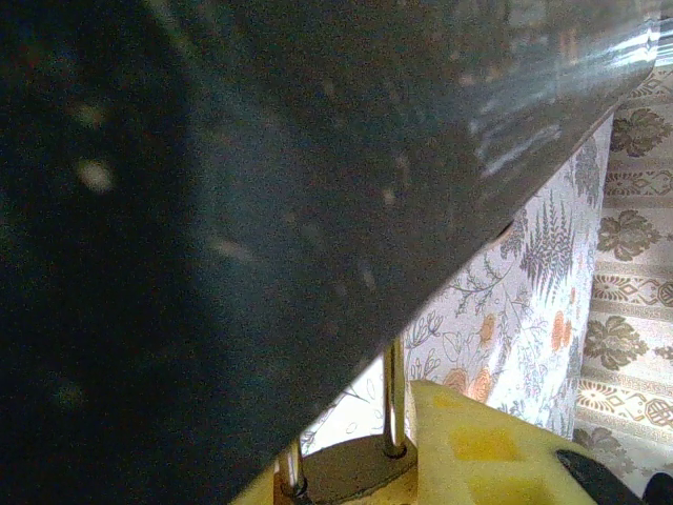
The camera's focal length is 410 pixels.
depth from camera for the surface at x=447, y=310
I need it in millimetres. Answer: 217 mm
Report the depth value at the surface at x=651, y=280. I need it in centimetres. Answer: 50.6 cm
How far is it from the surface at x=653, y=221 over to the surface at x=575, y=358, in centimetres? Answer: 21.5 cm
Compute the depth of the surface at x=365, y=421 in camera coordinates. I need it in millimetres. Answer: 170 mm
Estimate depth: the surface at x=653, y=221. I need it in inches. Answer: 20.4 in
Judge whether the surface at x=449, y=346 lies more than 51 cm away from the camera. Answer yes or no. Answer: No
